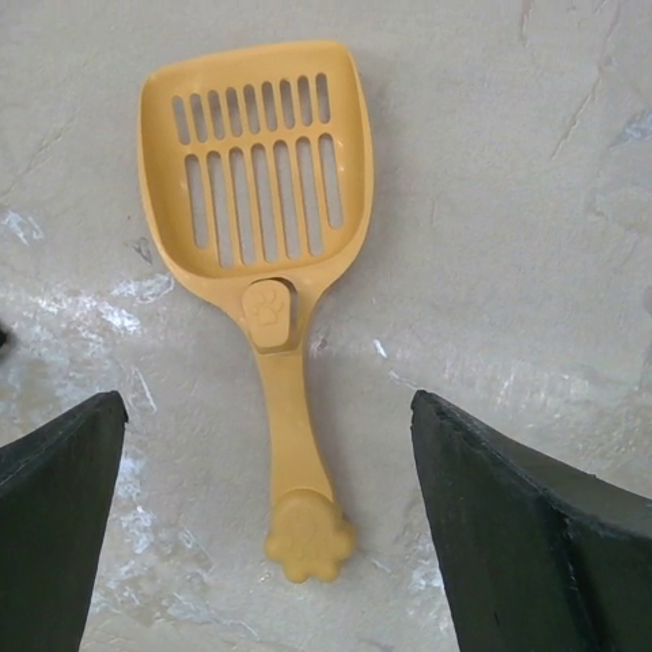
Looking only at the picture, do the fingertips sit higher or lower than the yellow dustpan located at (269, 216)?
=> The fingertips are lower in the picture.
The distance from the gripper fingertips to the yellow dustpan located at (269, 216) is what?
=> It's 16.4 cm.
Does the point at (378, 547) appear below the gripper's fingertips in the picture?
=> Yes.
